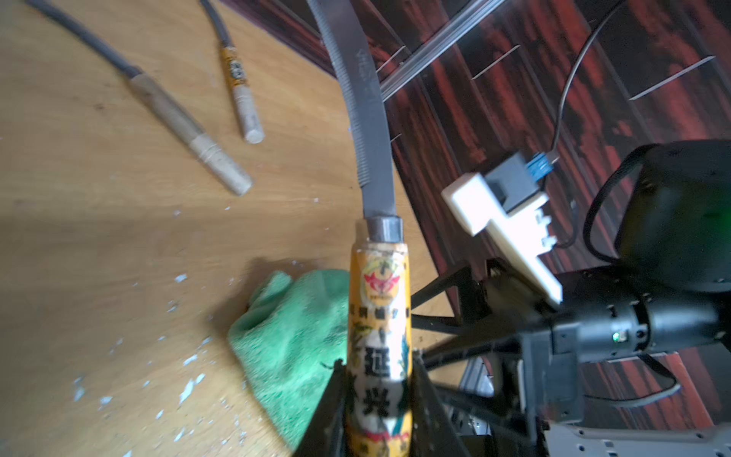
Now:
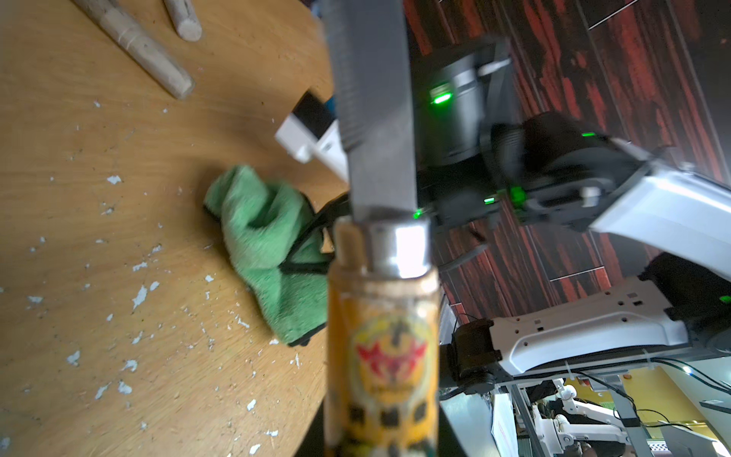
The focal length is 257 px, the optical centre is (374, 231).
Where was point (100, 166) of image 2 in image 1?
[172, 267]
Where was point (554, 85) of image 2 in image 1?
[596, 152]
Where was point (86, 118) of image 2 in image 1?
[167, 226]
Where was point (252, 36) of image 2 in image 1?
[303, 127]
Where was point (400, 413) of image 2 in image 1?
moved
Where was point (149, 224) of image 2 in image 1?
[203, 316]
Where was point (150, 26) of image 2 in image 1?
[224, 138]
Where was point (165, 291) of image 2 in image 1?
[209, 384]
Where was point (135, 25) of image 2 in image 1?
[213, 144]
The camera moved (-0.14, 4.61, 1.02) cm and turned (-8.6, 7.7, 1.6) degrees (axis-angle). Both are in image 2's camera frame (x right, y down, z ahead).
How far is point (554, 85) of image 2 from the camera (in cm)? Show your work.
Same point in image 1: (596, 152)
Lens distortion: small, but non-square pixels can throw off triangulation
Depth ≈ 54.3 cm
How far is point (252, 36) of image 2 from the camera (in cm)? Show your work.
Same point in image 1: (303, 127)
Lens distortion: small, but non-square pixels can throw off triangulation
Depth ≈ 37.7 cm
